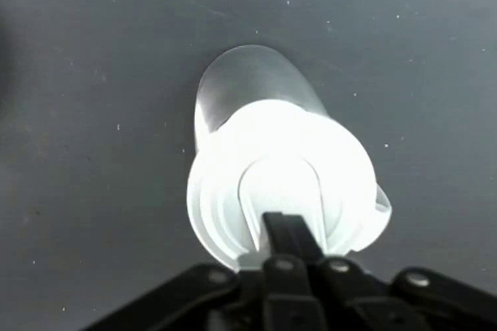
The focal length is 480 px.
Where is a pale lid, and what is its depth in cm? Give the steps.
Pixel: (278, 158)
Opposite edges: (187, 192), (372, 167)
Span in pixels = sqrt((372 - 187)^2 + (192 - 167)^2) = 187 px
Real span ≈ 8.4 cm
Depth = focal length * real span / span in pixels = 480 * 8.4 / 187 = 21.6 cm
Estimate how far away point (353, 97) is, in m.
0.44
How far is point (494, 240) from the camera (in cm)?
49.7
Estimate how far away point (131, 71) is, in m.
0.44
